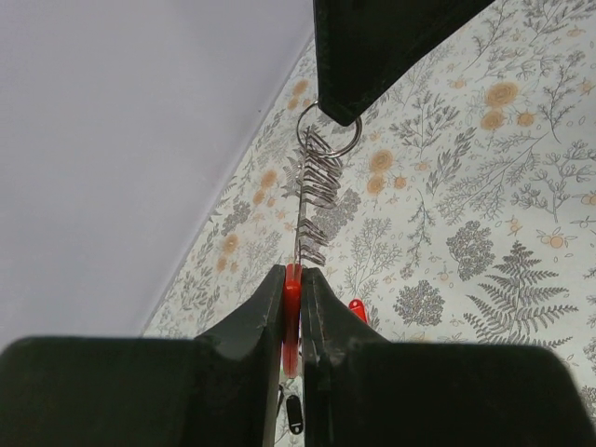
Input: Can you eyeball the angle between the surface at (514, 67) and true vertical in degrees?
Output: 90 deg
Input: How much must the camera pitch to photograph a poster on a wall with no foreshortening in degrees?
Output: 46 deg
